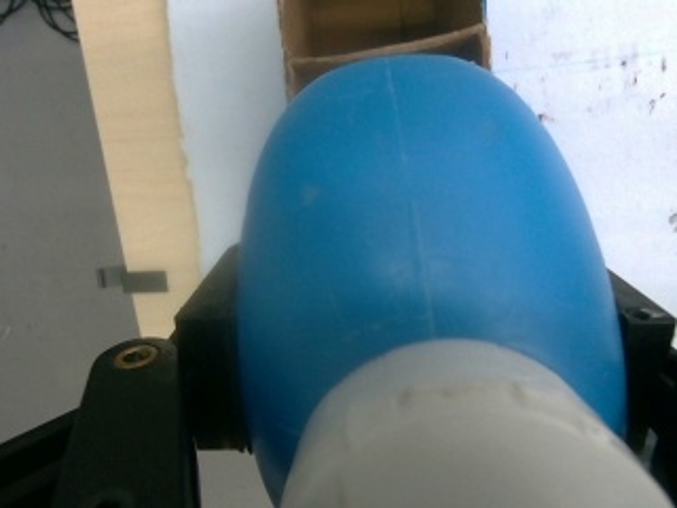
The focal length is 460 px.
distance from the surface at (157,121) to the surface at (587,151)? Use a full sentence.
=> distance from the surface at (157,121) to the surface at (587,151) is roughly 0.373m
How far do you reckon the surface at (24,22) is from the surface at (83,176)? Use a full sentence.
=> The direct distance between the surface at (24,22) and the surface at (83,176) works out to 0.350m.
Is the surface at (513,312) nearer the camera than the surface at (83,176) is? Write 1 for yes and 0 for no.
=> 1
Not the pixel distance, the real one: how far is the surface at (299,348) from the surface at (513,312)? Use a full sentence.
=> The estimated distance from the surface at (513,312) to the surface at (299,348) is 0.032m.
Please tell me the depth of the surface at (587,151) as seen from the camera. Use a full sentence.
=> The distance from the camera to the surface at (587,151) is 0.376m.
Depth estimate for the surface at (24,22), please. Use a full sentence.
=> The surface at (24,22) is at a depth of 1.032m.
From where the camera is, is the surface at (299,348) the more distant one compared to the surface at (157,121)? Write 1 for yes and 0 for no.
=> 0
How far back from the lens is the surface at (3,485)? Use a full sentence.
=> The surface at (3,485) has a depth from the camera of 0.067m.
